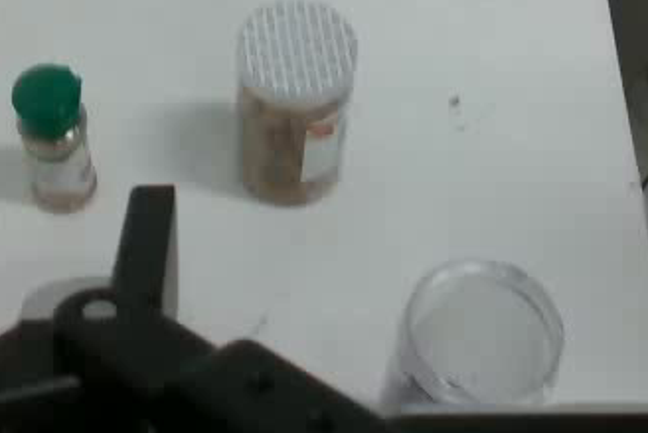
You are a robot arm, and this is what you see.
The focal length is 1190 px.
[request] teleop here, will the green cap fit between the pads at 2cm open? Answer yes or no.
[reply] no
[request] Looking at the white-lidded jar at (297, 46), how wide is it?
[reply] 6.0cm
